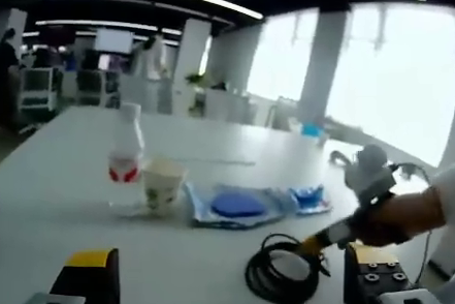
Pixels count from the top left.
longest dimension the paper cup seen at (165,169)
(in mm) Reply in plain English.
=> close to 87 mm
